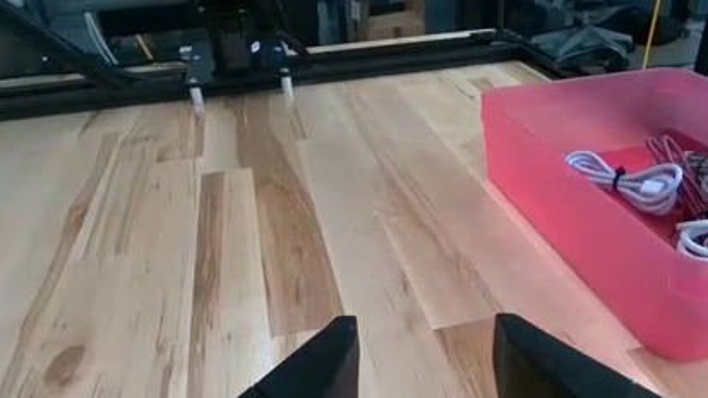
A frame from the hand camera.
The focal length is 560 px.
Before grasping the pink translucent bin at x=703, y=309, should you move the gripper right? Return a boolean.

true

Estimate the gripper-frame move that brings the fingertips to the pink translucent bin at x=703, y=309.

right: 14.0 cm; down: 6.4 cm; forward: 13.5 cm

